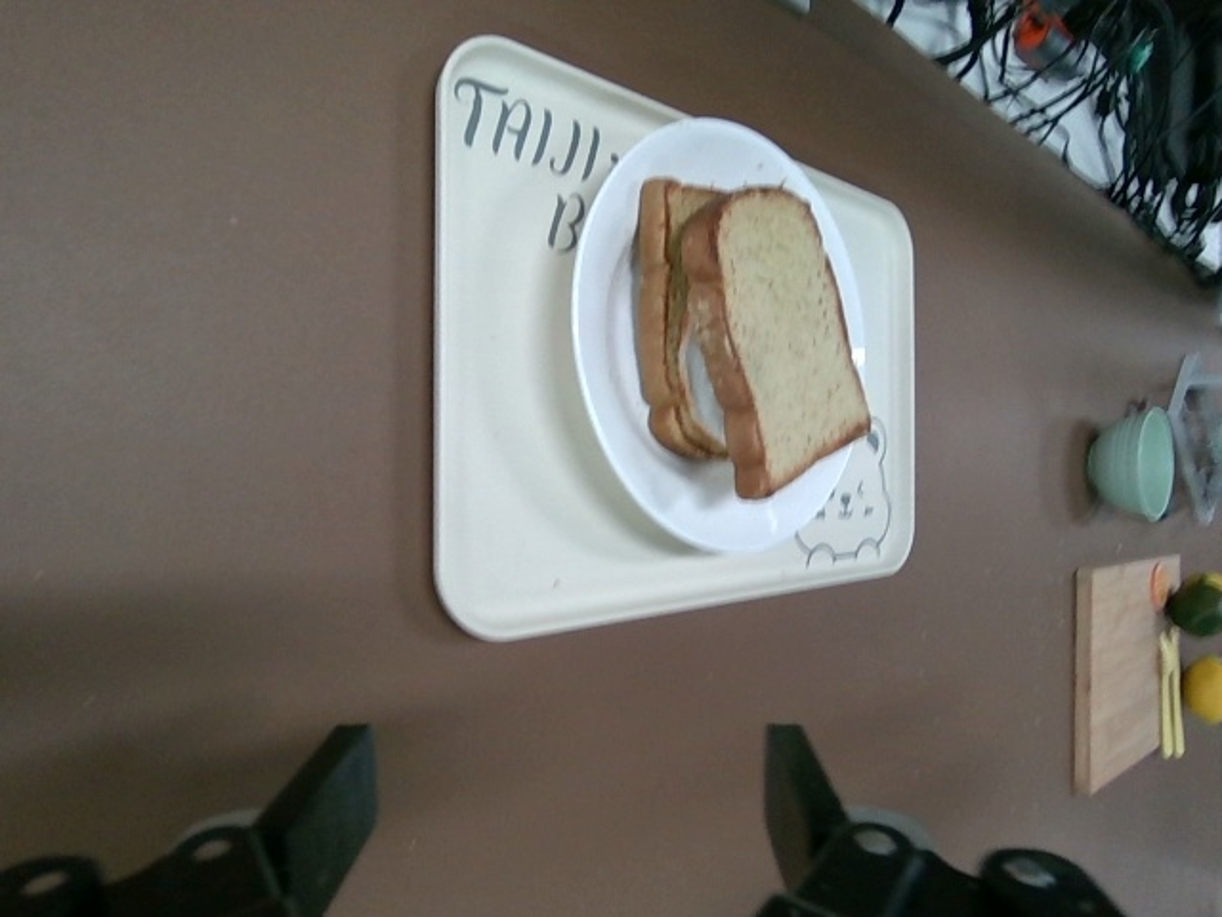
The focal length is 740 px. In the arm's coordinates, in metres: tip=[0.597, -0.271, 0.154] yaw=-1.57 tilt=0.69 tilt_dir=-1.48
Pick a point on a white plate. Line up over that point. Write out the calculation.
White plate: pixel (611, 383)
Where the gripper would land: (334, 623)
Error right in the picture ≈ 0.141 m
Error up in the picture ≈ 0.097 m
Picture right, in the arm's axes = (cos(yaw), sin(yaw)) = (cos(-1.57), sin(-1.57)) = (0.001, -1.000)
Picture up, in the arm's axes = (-sin(yaw), cos(yaw)) = (1.000, 0.001)
Move = error right * picture right + error up * picture up = 0.141 * (0.001, -1.000) + 0.097 * (1.000, 0.001) = (0.097, -0.141) m
Goal = tip + move = (0.597, -0.271) + (0.097, -0.141) = (0.694, -0.412) m
Distance to move = sqrt(0.097^2 + (-0.141)^2) = 0.171 m
Lined up to begin with (within 0.02 m)? 0.171 >= 0.02, so no
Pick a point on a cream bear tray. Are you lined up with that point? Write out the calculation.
Cream bear tray: pixel (508, 440)
Where the gripper would land: (334, 623)
Error right in the picture ≈ 0.081 m
Error up in the picture ≈ 0.070 m
Picture right, in the arm's axes = (cos(yaw), sin(yaw)) = (cos(-1.57), sin(-1.57)) = (0.001, -1.000)
Picture up, in the arm's axes = (-sin(yaw), cos(yaw)) = (1.000, 0.001)
Move = error right * picture right + error up * picture up = 0.081 * (0.001, -1.000) + 0.070 * (1.000, 0.001) = (0.070, -0.081) m
Goal = tip + move = (0.597, -0.271) + (0.070, -0.081) = (0.667, -0.352) m
Distance to move = sqrt(0.070^2 + (-0.081)^2) = 0.107 m
Lined up (within 0.02 m)? 0.107 >= 0.02, so no
